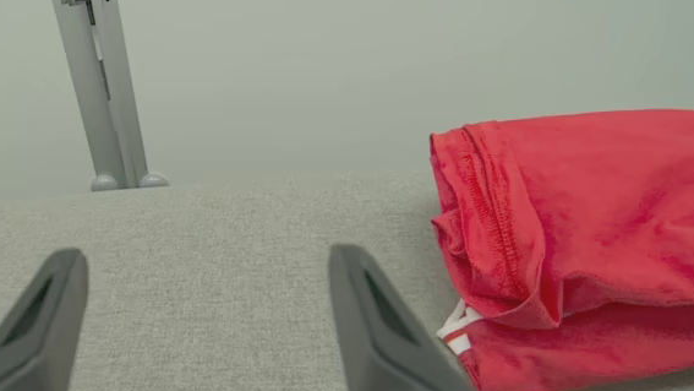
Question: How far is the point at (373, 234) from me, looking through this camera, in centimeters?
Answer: Around 40.1 cm.

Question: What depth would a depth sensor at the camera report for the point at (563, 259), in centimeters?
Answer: Around 28.8 cm.

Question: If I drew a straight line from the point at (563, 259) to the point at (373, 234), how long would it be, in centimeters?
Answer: Around 13.5 cm.

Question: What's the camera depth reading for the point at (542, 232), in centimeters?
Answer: Around 30.5 cm.

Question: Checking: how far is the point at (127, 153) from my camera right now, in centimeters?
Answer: Around 77.2 cm.

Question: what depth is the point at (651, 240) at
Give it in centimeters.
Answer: Around 30.2 cm.

